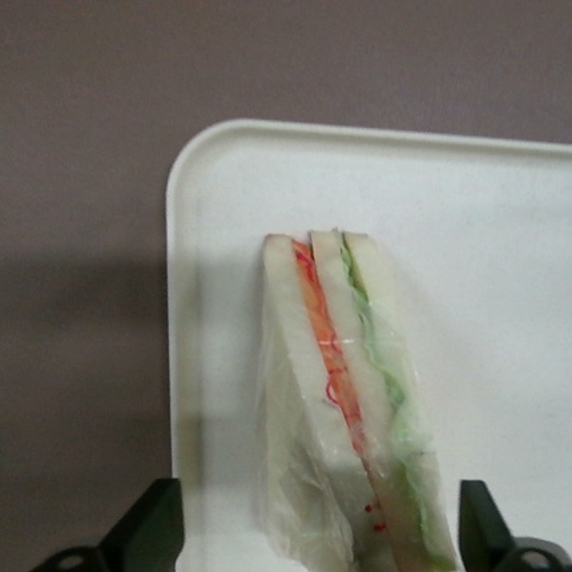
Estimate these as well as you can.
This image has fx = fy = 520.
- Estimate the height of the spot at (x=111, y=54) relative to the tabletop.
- Around 0 millimetres.
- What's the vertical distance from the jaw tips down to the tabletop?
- Around 91 millimetres.
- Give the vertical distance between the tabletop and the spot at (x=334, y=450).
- Around 99 millimetres.
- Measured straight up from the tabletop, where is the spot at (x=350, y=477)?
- Around 103 millimetres.
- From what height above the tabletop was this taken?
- Around 242 millimetres.
